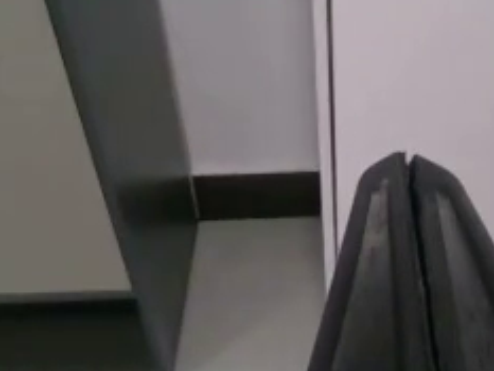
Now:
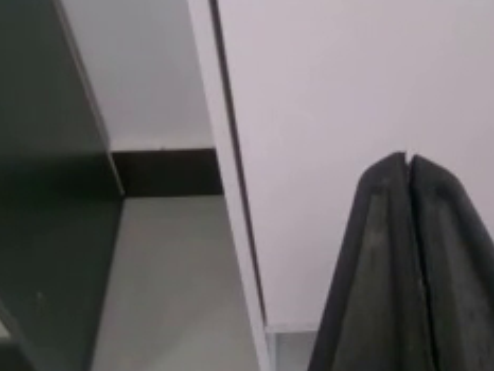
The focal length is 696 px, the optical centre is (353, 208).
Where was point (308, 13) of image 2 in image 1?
[390, 0]
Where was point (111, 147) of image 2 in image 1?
[192, 171]
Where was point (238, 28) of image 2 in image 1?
[342, 11]
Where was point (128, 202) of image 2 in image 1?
[201, 224]
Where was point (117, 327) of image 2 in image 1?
[199, 318]
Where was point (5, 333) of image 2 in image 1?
[127, 292]
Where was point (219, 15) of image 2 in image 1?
[330, 2]
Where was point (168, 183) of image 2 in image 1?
[236, 206]
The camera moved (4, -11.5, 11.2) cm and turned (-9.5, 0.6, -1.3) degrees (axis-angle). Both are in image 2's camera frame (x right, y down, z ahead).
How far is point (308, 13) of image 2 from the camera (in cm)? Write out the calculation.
Match in image 1: (390, 0)
Lens distortion: small
Without the rotation = (390, 0) rotated by (9.5, -0.6, 1.3) degrees = (391, -132)
Parallax in y = -132 - 13 = -145 px
Pixels from centre = -132 - 208 = -340 px
Depth = (focal length * move down - pixels from centre * move ahead) / parallax = (696 * (-11.5) - (-340) * 11.2) / (-145) = (-8004 - (-3808)) / (-145) = -4196 / (-145) = 28.9 cm
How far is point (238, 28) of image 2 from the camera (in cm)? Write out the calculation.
Match in image 1: (342, 11)
Lens distortion: small
Without the rotation = (342, 11) rotated by (9.5, -0.6, 1.3) degrees = (340, -121)
Parallax in y = -121 - 28 = -149 px
Pixels from centre = -121 - 208 = -329 px
Depth = (focal length * move down - pixels from centre * move ahead) / parallax = (696 * (-11.5) - (-329) * 11.2) / (-149) = (-8004 - (-3684.8)) / (-149) = -4319.2 / (-149) = 29.0 cm
